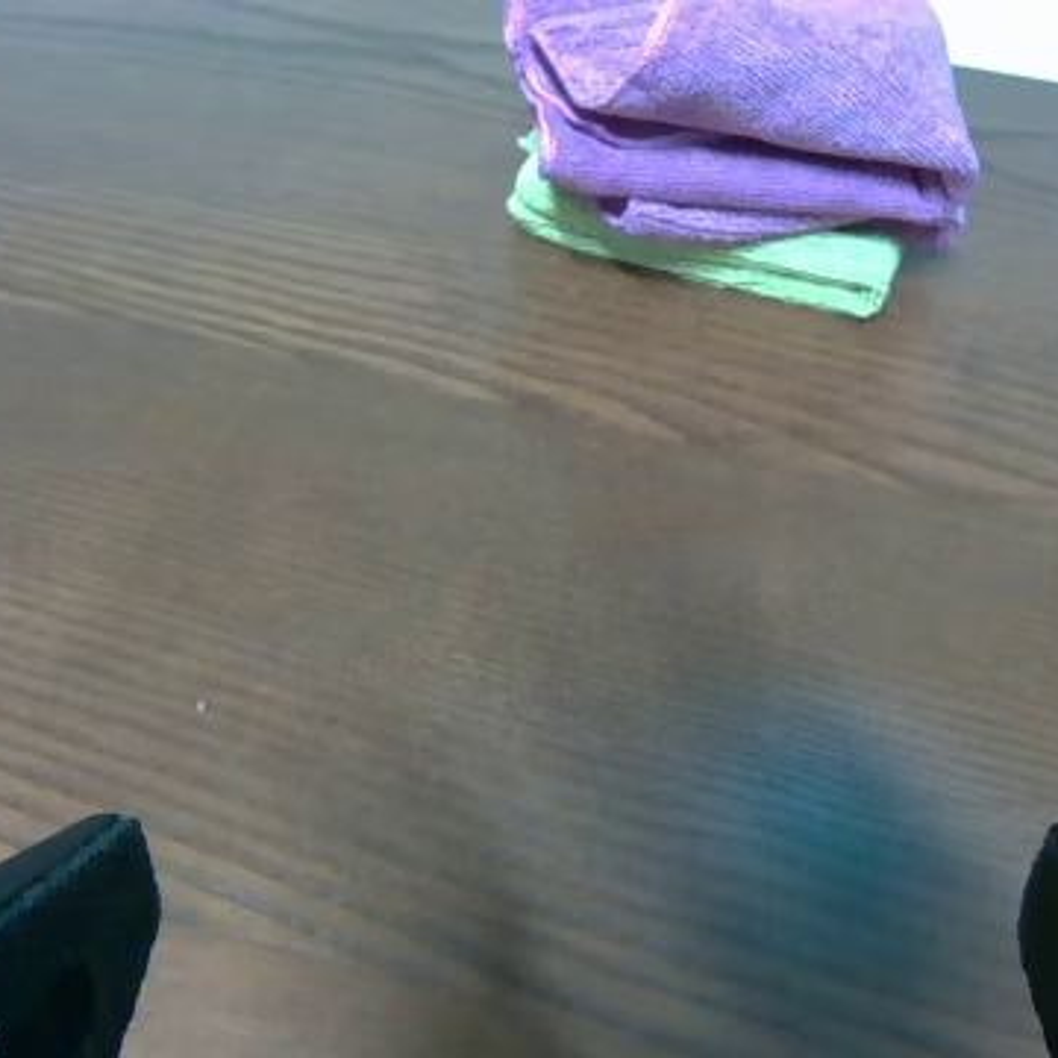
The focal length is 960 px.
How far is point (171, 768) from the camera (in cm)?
22.9
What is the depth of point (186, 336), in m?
0.335
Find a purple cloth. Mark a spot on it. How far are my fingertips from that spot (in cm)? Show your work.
Where the fingertips would meet: pixel (570, 868), depth ≈ 9.5 cm
Purple cloth: pixel (753, 119), depth ≈ 30.4 cm
Forward = object depth − fingertip depth = 30.4 − 9.5 = 20.9 cm
Right of the fingertips ≈ 5.7 cm
Down from the fingertips ≈ -16.5 cm
Total distance = √(forward² + right² + down²) = √(20.9² + 5.7² + (-16.5)²) = 27.2 cm
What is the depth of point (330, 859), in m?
0.217
